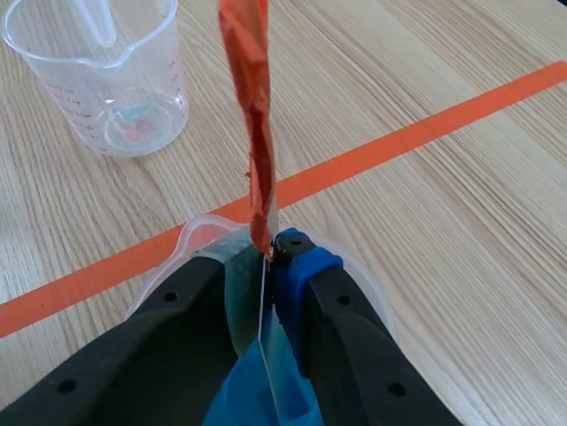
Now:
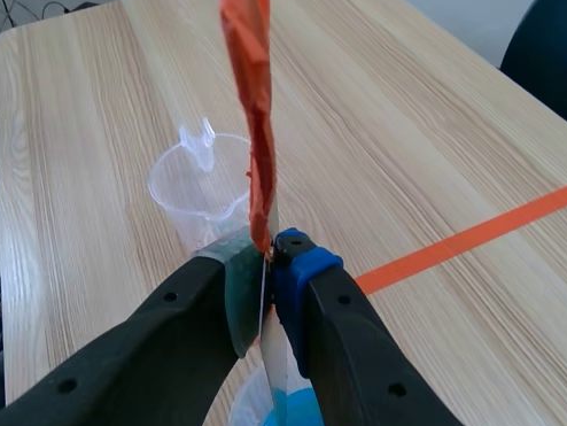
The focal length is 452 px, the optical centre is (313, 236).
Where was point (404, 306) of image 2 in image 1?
[372, 199]
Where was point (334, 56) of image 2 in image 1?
out of view
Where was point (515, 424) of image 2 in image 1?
[520, 333]
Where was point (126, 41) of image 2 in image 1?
out of view
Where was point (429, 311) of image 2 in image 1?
[404, 205]
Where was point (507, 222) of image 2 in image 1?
[491, 101]
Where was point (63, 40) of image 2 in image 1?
out of view
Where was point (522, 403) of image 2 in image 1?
[527, 308]
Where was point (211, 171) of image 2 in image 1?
[106, 29]
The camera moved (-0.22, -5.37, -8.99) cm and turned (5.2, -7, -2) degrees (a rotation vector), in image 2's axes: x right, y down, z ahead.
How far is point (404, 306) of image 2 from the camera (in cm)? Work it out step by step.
In image 1: (372, 199)
Lens distortion: small
Corrected for the turn = (372, 199) rotated by (-5.2, 7, 2) degrees = (430, 243)
Parallax in y = 243 - 306 = -63 px
Pixels from centre = 243 - 236 = 7 px
Depth = (focal length · move down - pixels from centre · move ahead) / parallax = (452 · (-5.37) - 7 · (-8.99)) / (-63) = (-2427.24 - (-62.93)) / (-63) = -2364.31 / (-63) = 37.5 cm
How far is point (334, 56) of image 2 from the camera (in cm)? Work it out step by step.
In image 1: out of view, so can't triangulate
Depth ≈ 60.1 cm
